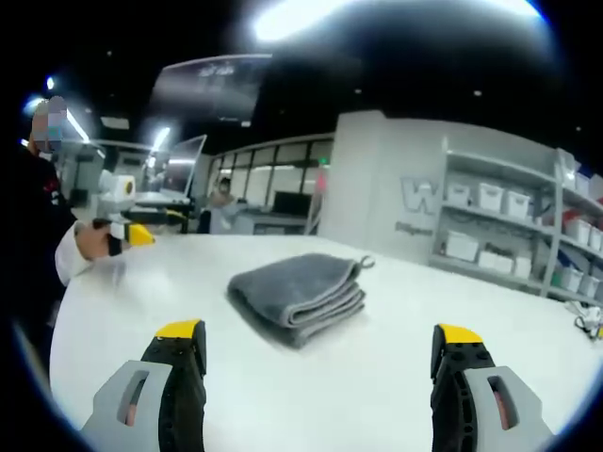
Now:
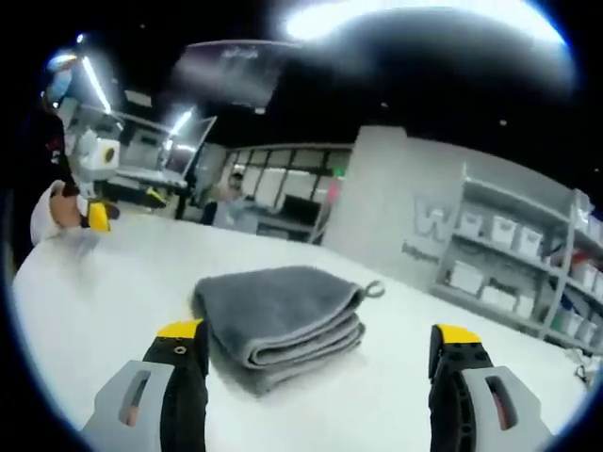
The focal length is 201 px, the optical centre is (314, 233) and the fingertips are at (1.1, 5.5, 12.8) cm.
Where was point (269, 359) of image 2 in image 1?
[301, 319]
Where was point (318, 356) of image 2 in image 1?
[334, 314]
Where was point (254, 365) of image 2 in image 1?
[291, 324]
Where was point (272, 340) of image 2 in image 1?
[301, 305]
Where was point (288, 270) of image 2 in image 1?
[298, 259]
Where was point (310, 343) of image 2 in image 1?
[326, 306]
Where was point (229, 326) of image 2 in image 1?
[266, 303]
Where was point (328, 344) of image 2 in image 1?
[339, 305]
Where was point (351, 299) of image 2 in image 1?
[351, 272]
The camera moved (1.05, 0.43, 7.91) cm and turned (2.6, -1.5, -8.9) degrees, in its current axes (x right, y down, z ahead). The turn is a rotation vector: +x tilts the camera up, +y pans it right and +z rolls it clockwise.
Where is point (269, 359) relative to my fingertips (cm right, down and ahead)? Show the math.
Match in image 1: (301, 319)
Lens distortion: too large to triangulate
Estimated depth ≈ 14.2 cm
Right of the camera ≈ -3.7 cm
Down from the camera ≈ 10.6 cm
From the fingertips = (right, down, depth) - fingertips = (-3.7, 10.6, 14.2) - (1.1, 5.5, 12.8) = (-4.8, 5.1, 1.4) cm
If I closed now, would that point be between the fingertips? no
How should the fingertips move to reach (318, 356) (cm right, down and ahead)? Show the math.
Match in image 1: (334, 314)
Lens distortion: too large to triangulate
Estimated depth ≈ 17.6 cm
Right of the camera ≈ 0.5 cm
Down from the camera ≈ 12.5 cm
From the fingertips = (right, down, depth) - fingertips = (0.5, 12.5, 17.6) - (1.1, 5.5, 12.8) = (-0.6, 7.0, 4.8) cm
If I closed now, would that point be between the fingertips? no
